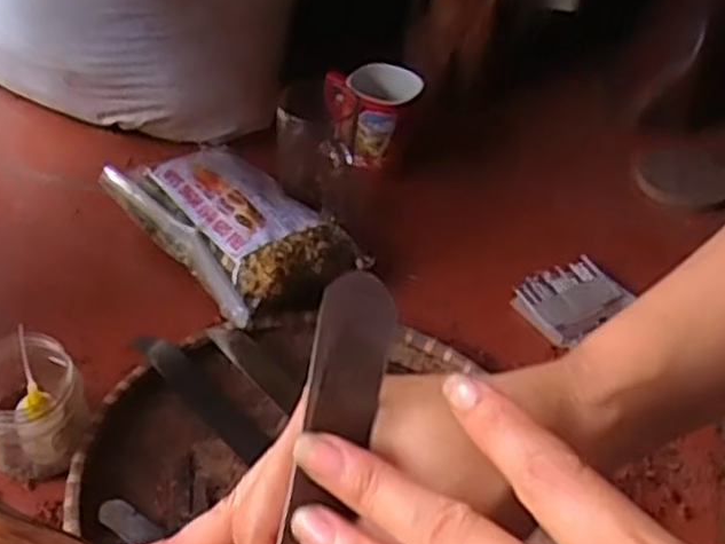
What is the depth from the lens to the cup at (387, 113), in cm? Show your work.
Edge pixels: (379, 62), (379, 168)
Physical size across the line of sight ≈ 11.0 cm
Apparent size = 168 - 62 = 106 px
Focal length ≈ 830 px
Distance = focal length * physical size / apparent size = 830 * 11.0 / 106 = 86.1 cm
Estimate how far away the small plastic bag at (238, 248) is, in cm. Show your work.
Edge pixels: (102, 169), (372, 263)
Physical size across the line of sight ≈ 26.1 cm
Apparent size = sqrt((372 - 102)^2 + (263 - 169)^2) = 286 px
Distance = focal length * physical size / apparent size = 830 * 26.1 / 286 = 75.7 cm
